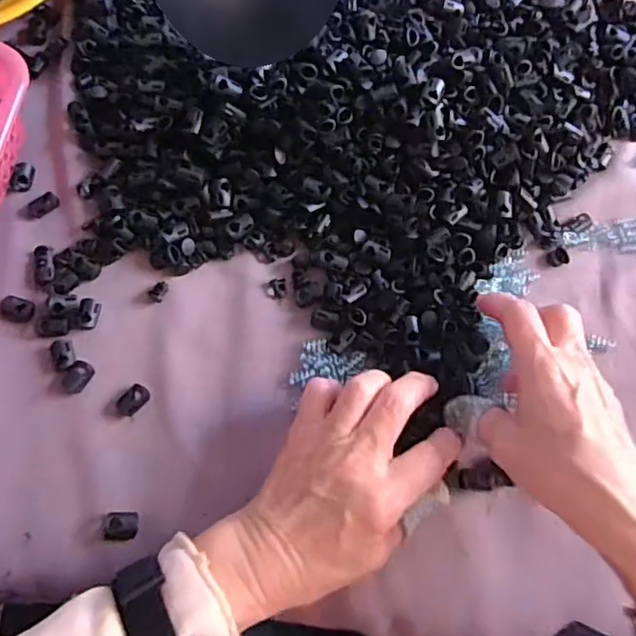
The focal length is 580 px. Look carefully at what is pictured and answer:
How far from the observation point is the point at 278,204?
39.2 centimetres

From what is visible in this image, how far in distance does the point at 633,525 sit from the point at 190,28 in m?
0.446

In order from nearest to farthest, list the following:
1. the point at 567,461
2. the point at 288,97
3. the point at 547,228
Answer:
the point at 567,461, the point at 288,97, the point at 547,228

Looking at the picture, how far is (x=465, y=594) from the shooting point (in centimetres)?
37.5

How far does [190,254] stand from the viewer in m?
0.397

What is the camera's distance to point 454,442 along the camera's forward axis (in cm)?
34.8

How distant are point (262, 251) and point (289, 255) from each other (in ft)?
0.063

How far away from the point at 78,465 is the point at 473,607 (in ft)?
0.819

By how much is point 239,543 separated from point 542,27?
40.3cm

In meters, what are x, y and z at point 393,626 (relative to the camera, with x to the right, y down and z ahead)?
(0.043, 0.175, 0.376)

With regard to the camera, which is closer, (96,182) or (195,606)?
(195,606)

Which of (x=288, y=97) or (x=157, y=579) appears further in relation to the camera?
(x=288, y=97)

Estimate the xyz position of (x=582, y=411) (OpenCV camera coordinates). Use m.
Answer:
(0.129, 0.043, 0.302)

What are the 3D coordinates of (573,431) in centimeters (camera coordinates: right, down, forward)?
(12.2, 5.2, 29.8)

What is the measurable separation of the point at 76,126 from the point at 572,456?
1.238ft

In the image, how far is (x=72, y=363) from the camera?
0.380 meters

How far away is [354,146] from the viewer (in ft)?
1.261

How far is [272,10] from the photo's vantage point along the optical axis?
0.486 m

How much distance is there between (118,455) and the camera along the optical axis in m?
0.374

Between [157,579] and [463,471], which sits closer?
[157,579]

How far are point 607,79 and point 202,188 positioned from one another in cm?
31.5

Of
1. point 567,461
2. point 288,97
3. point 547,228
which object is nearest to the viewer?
point 567,461

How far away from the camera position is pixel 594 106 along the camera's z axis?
1.393 ft
